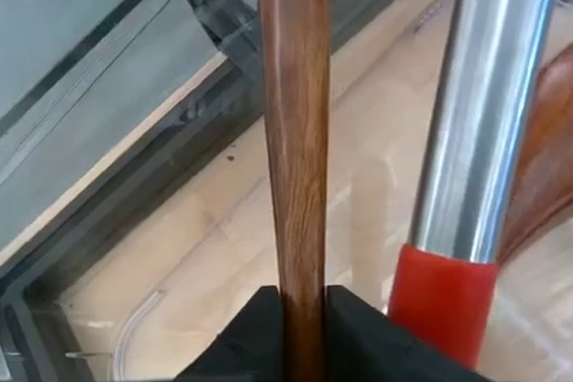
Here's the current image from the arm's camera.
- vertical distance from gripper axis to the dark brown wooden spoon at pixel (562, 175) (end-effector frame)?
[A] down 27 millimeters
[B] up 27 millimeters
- B
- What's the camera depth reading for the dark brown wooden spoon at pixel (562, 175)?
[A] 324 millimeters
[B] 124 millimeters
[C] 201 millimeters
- B
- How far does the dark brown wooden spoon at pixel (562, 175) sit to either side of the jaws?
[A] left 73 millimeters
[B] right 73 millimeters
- B
